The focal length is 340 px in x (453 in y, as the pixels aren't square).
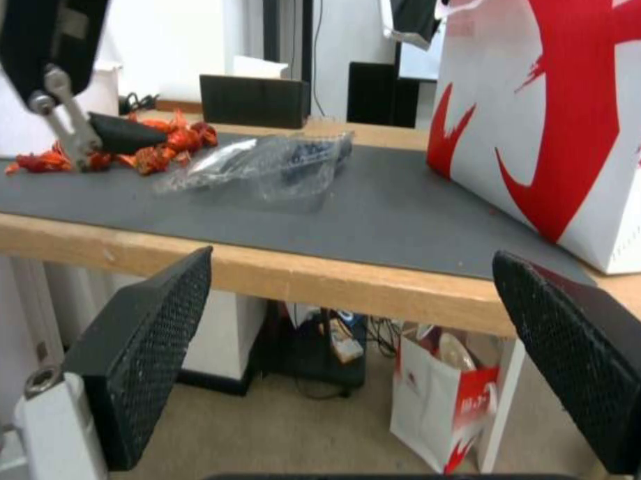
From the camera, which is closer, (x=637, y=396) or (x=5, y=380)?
(x=637, y=396)

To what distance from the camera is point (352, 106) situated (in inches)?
112.38

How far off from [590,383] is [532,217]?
293 millimetres

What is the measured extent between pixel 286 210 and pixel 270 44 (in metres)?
0.767

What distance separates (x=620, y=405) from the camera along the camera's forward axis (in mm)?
68

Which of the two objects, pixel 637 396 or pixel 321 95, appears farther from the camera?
pixel 321 95

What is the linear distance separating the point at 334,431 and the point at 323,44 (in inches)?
92.54

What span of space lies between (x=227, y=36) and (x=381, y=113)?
209.8 centimetres

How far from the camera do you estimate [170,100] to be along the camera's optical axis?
2.927 ft

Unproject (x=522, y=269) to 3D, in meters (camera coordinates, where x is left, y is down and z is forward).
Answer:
(-0.061, 0.007, 0.101)

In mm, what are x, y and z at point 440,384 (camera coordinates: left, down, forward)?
(-337, 308, 941)

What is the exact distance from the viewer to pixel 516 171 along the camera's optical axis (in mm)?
333

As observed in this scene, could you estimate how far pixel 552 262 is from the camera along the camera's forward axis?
28.1 cm

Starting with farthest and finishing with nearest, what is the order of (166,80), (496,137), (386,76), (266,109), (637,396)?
(386,76)
(166,80)
(266,109)
(496,137)
(637,396)

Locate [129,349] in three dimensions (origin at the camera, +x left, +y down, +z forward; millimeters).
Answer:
(41, 18, 72)

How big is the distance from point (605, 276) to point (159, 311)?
32.9cm

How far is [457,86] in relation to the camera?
1.366 ft

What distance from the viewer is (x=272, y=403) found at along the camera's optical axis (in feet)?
3.886

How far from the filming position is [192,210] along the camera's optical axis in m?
0.336

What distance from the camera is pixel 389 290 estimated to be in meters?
0.247

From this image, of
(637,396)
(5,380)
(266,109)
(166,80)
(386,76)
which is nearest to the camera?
(637,396)

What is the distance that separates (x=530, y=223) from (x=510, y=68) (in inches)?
4.56
